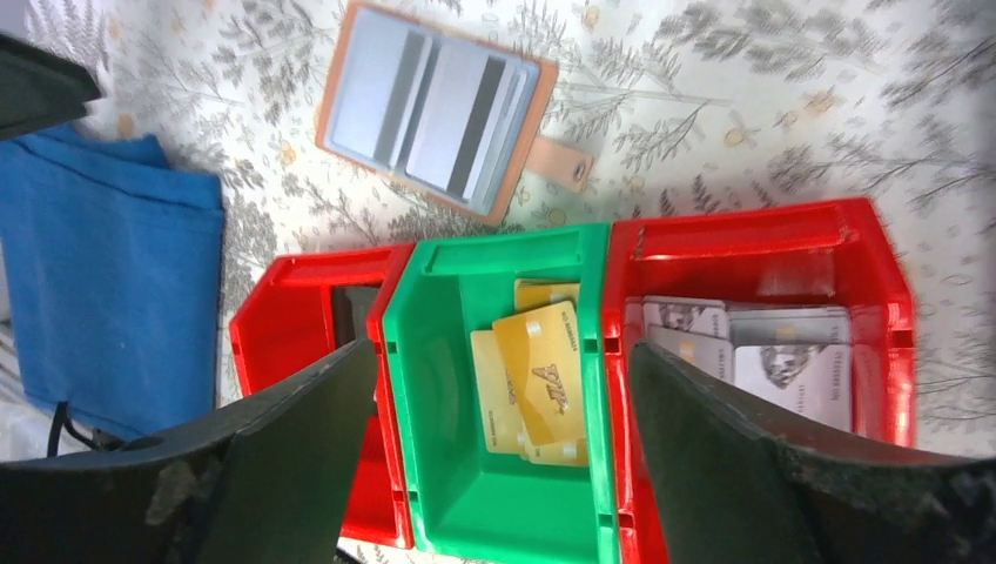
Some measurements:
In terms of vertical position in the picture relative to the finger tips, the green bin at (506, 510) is further down.
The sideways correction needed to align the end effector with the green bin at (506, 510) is 0.3 cm to the right.
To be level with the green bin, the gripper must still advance 1.2 cm.
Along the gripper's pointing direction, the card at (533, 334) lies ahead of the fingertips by 9.9 cm.
